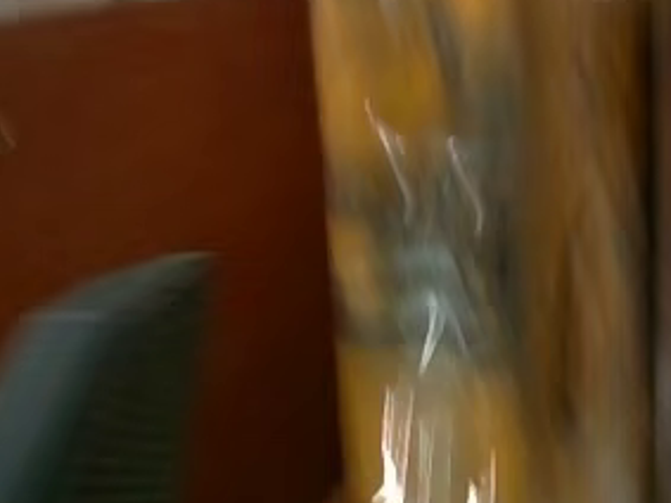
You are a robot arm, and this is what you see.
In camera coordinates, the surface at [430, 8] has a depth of 89 mm.
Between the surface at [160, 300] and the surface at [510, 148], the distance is 37 mm.
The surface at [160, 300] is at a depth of 91 mm.
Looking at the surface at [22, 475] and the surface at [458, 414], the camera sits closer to the surface at [22, 475].
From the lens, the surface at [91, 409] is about 73 mm away.
